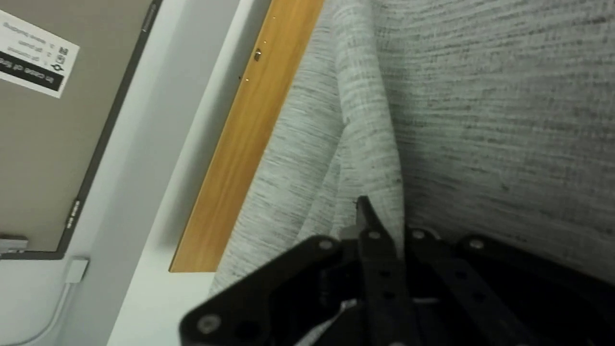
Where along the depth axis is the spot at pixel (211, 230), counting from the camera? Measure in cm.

133.4 cm

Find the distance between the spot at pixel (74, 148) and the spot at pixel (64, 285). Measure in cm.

61.0 cm

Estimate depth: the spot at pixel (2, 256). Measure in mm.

1334 mm

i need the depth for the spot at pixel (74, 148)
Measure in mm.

1377 mm

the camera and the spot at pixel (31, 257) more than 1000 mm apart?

Yes

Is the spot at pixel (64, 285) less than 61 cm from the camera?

No

